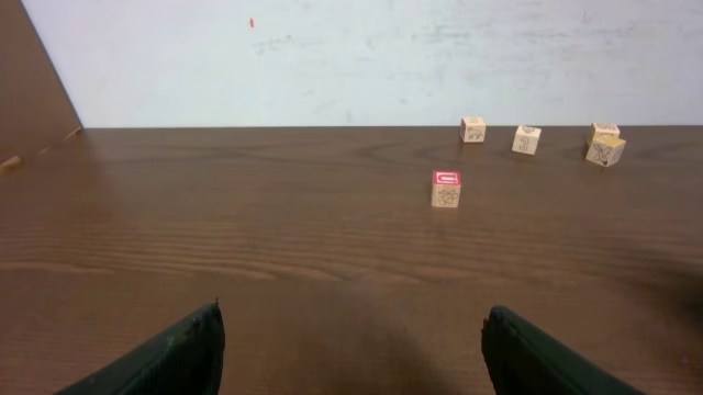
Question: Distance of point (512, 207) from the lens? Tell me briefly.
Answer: Around 400 mm.

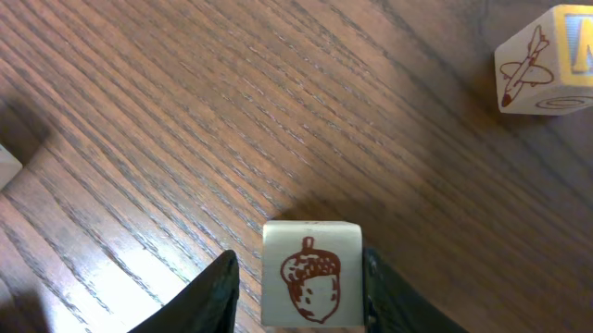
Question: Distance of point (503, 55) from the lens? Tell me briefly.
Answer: Around 125 mm.

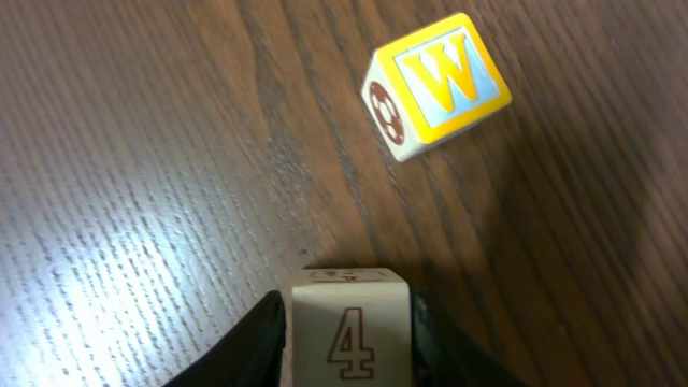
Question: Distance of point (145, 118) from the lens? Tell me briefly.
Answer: Around 119 mm.

